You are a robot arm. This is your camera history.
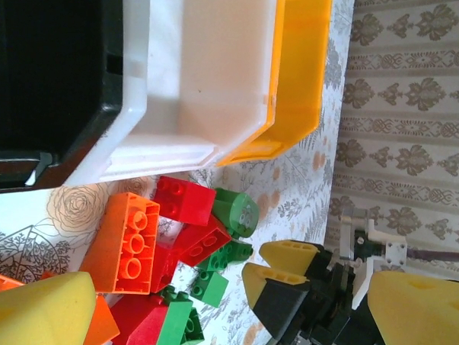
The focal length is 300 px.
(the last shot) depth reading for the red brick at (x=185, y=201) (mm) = 228
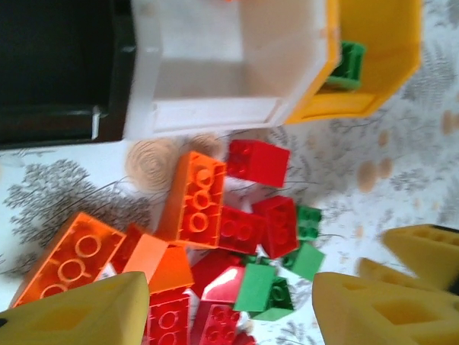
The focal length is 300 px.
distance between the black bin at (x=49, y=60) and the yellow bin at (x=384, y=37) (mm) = 267
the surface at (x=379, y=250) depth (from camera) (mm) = 386
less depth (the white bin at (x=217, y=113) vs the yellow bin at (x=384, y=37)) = white bin
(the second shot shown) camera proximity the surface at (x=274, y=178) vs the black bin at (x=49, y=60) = black bin at (x=49, y=60)
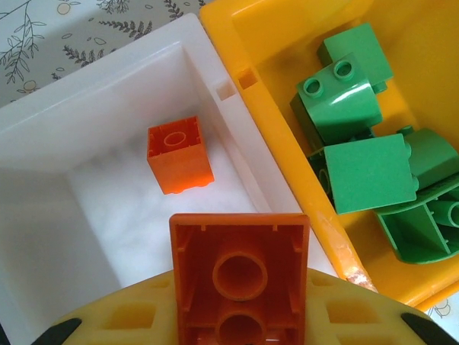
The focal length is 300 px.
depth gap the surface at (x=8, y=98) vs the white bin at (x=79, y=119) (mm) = 64
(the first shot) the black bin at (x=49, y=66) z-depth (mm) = 130
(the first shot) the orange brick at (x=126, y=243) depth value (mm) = 195
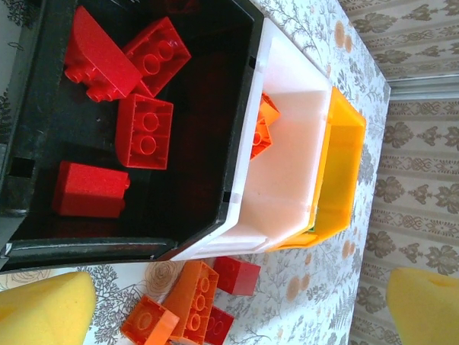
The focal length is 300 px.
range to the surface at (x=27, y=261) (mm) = 149
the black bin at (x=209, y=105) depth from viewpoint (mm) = 206
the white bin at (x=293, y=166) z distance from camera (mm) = 292
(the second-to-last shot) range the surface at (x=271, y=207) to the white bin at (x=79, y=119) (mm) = 92
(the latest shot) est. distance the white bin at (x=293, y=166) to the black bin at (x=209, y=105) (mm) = 123
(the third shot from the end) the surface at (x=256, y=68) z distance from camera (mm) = 236
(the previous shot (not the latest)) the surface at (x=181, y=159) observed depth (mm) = 158
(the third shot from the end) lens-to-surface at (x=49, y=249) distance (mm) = 173
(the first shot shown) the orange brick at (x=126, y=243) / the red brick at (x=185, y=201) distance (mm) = 53
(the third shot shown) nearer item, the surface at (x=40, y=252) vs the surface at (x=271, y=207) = surface at (x=271, y=207)
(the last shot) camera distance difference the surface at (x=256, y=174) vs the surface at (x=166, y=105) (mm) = 111
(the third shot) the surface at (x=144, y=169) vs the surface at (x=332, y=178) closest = surface at (x=332, y=178)
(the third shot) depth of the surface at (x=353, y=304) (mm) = 70
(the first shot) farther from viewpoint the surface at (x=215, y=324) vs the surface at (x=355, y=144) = surface at (x=355, y=144)
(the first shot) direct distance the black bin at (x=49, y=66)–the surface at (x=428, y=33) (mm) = 722
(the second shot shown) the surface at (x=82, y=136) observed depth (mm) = 161
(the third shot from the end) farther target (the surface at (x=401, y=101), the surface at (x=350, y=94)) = surface at (x=401, y=101)
